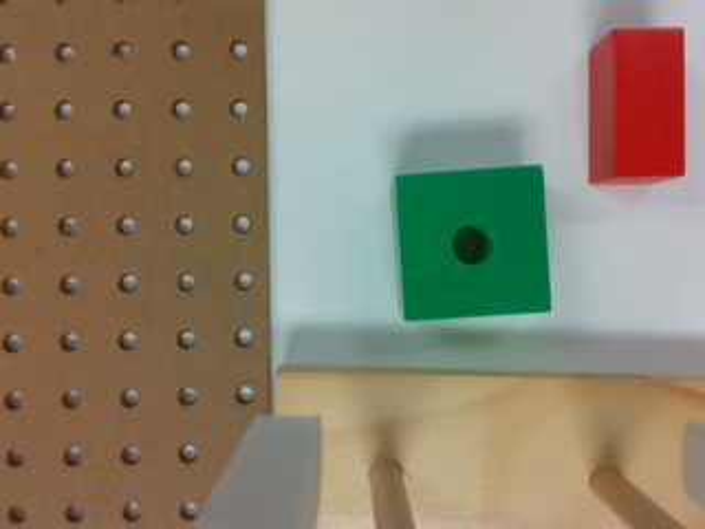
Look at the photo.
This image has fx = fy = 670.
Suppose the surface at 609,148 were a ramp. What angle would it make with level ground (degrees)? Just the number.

85

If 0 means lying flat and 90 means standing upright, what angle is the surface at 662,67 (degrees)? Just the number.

1

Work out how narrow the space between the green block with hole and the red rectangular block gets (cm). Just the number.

2.8

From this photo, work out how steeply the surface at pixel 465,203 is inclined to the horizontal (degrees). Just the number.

1

